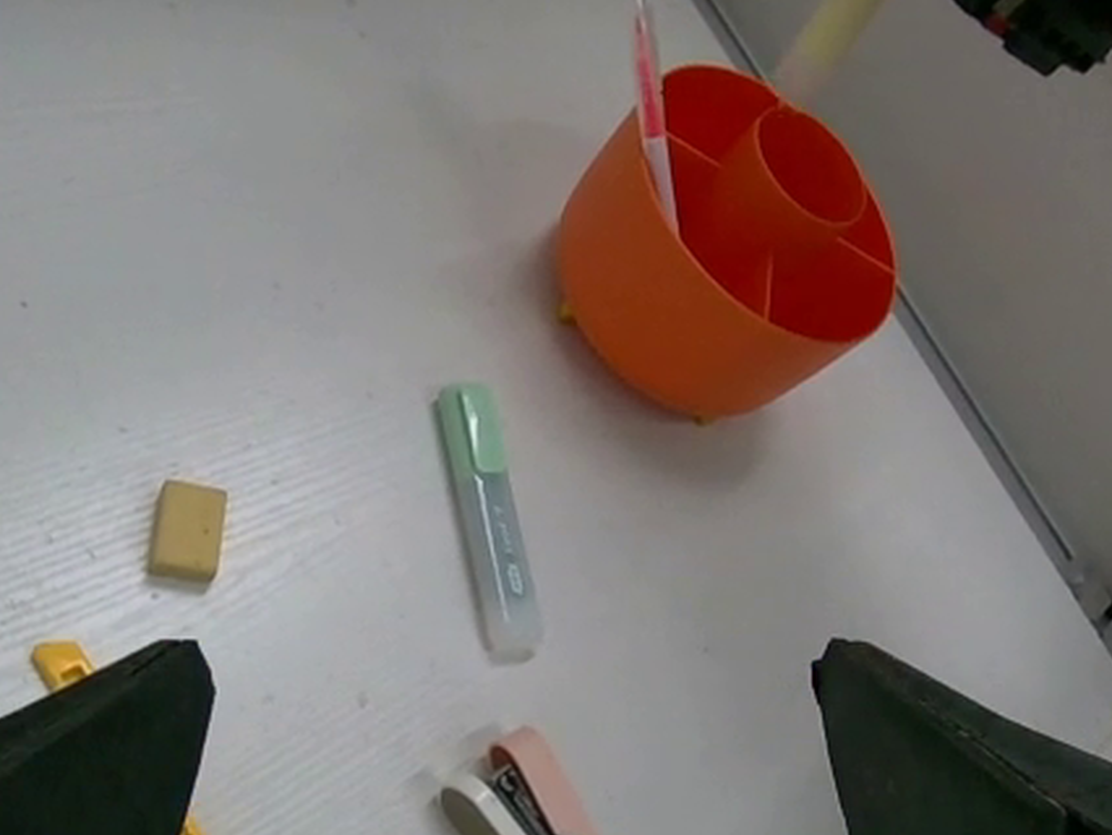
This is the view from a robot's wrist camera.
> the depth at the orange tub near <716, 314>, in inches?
16.7 inches.
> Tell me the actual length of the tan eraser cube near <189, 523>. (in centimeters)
That's around 3.5 centimeters.
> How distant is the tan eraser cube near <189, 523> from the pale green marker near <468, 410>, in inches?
Somewhere around 5.0 inches.
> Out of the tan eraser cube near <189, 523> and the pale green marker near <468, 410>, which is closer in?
Going with the tan eraser cube.
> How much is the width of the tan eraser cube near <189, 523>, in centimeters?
It measures about 2.2 centimeters.
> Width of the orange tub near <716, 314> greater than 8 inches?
no
